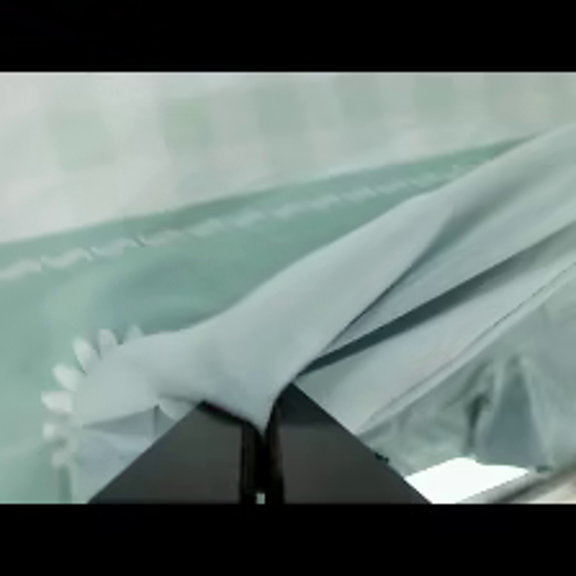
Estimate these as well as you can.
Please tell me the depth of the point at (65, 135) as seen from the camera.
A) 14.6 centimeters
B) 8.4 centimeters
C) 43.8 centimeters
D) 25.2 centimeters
C)
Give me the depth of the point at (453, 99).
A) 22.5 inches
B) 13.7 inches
A)
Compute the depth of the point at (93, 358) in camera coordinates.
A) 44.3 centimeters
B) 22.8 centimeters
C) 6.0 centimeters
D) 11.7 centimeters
A)
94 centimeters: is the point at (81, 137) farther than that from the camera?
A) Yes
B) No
B)
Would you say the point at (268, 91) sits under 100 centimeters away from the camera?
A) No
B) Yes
B)
